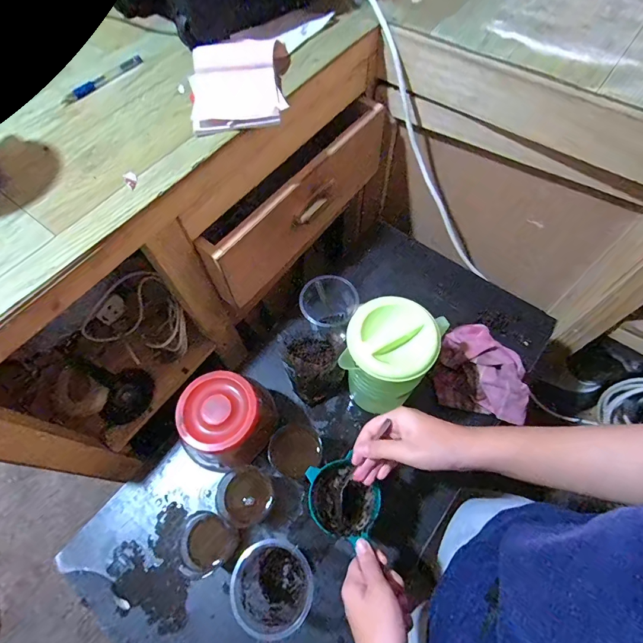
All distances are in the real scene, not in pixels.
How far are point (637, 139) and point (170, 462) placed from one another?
0.793 meters

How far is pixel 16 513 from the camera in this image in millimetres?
1195

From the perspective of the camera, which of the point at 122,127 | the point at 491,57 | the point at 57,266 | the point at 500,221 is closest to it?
the point at 57,266

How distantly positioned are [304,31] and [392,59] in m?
0.146

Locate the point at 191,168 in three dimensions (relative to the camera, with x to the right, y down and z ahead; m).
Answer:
(-0.153, -0.180, 0.435)

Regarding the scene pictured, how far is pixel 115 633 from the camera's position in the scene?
0.482 metres

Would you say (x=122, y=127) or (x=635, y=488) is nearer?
(x=635, y=488)

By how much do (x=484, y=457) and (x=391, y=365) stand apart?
13.3cm

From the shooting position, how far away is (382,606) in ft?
1.153

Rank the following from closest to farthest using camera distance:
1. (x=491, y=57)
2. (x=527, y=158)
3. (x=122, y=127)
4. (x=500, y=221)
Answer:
(x=122, y=127) → (x=491, y=57) → (x=527, y=158) → (x=500, y=221)

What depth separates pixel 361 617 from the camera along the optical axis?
1.155ft

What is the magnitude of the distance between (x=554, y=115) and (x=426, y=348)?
1.250 ft

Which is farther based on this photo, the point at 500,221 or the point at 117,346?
the point at 500,221

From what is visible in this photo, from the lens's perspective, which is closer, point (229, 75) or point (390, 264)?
point (229, 75)

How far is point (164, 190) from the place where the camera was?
1.397 feet

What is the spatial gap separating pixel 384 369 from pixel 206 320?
0.322 meters

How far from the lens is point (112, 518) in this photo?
0.544 metres

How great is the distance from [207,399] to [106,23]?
0.629m

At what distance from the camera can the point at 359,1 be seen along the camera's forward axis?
2.003 ft

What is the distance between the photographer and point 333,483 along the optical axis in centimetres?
47.3

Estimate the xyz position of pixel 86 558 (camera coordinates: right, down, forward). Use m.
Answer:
(-0.331, 0.334, 0.522)

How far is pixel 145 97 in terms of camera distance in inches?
20.26

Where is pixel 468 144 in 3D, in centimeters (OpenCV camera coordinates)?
(25.4, -30.6, 64.0)
